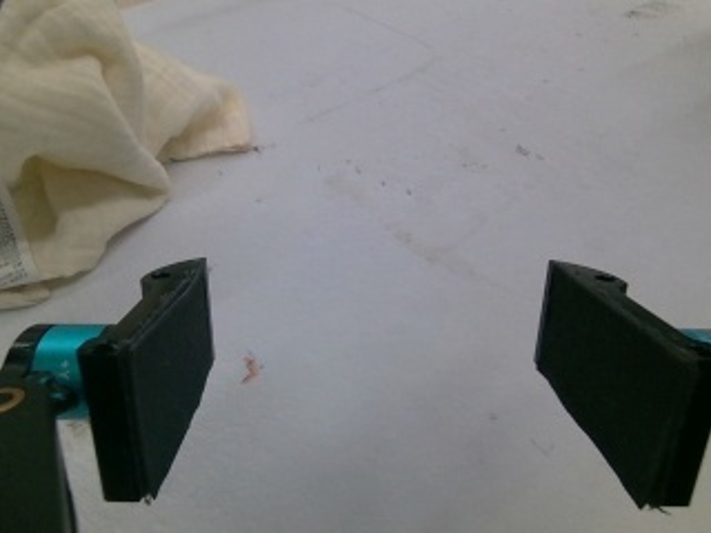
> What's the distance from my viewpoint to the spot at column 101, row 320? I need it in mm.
189 mm
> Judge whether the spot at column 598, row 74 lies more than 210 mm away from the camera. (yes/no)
yes
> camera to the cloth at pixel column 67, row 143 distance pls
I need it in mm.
184 mm
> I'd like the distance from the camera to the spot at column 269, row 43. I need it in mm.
357 mm
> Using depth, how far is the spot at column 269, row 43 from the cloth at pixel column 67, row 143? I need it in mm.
216 mm
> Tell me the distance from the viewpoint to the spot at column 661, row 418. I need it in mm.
73 mm
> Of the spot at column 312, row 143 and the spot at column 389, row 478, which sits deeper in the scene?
the spot at column 312, row 143
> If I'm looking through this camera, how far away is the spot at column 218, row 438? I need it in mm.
160 mm
